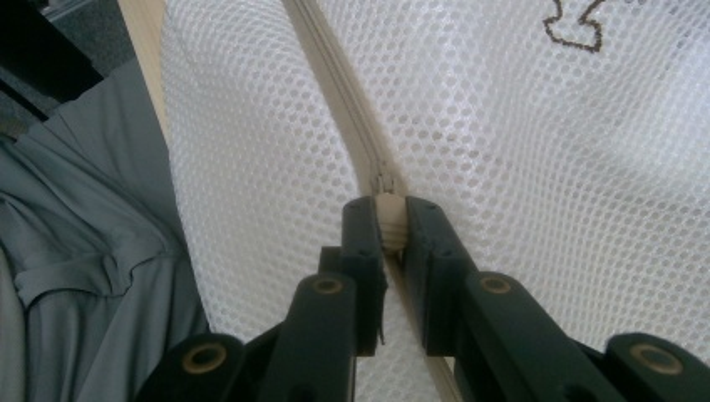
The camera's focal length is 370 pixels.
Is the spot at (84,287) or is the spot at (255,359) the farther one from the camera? Ranking the spot at (84,287) and the spot at (255,359) by depth, the farther comes out as the spot at (84,287).
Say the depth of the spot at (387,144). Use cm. In this image, the depth of the spot at (387,144) is roughly 10.4 cm.
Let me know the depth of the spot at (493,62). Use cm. In camera coordinates, the spot at (493,62) has a depth of 13.0 cm.
